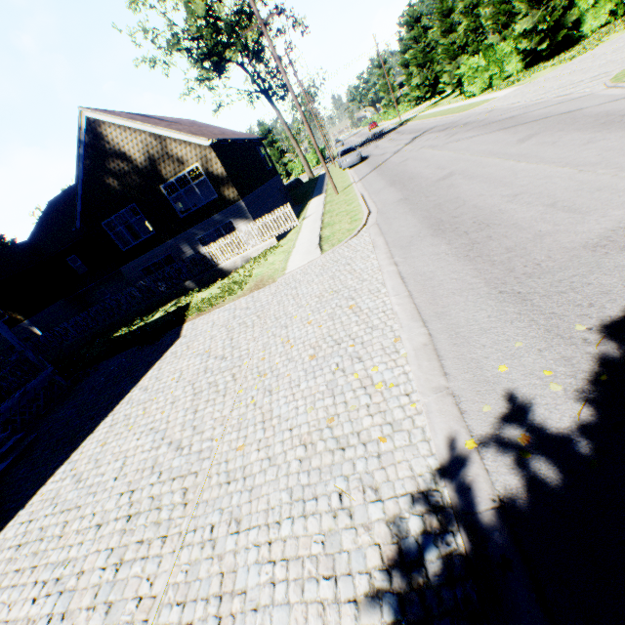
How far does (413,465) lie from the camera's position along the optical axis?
3170 mm

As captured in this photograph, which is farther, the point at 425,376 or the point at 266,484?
the point at 425,376

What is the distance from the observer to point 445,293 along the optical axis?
5391 mm

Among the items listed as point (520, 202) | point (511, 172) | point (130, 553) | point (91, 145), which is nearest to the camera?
point (130, 553)

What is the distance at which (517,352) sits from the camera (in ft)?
12.2

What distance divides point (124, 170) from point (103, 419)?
16421 millimetres

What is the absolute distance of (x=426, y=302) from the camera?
545cm

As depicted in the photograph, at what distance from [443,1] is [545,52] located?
15785 millimetres

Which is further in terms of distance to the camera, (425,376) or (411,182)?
(411,182)

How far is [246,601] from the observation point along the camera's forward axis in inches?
112

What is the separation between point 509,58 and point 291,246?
28770mm

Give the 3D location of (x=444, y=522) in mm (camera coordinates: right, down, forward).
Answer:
(1119, 1780, 2643)

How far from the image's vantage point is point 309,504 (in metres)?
3.31

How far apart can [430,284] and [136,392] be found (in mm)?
7858

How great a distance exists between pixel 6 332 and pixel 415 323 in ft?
42.8

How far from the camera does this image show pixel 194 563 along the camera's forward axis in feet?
11.3

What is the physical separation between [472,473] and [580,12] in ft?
129

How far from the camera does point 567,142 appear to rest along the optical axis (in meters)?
8.58

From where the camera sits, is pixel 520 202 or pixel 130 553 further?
pixel 520 202

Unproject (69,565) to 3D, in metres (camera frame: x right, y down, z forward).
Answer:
(-3.35, 3.50, 4.31)

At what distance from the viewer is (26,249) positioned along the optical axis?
27703 millimetres

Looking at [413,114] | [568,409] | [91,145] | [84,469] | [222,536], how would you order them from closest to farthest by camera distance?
[568,409]
[222,536]
[84,469]
[91,145]
[413,114]

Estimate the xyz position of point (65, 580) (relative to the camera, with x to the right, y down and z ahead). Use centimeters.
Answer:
(-326, 354, 413)
